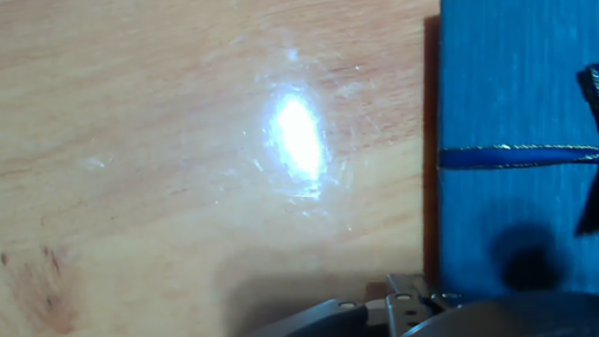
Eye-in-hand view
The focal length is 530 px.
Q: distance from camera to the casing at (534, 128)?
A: 8.7 inches
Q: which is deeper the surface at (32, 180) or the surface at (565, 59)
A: the surface at (32, 180)
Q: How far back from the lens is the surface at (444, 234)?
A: 9.2 inches
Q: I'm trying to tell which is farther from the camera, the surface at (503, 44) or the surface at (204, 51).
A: the surface at (204, 51)
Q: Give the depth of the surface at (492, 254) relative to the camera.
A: 8.9 inches
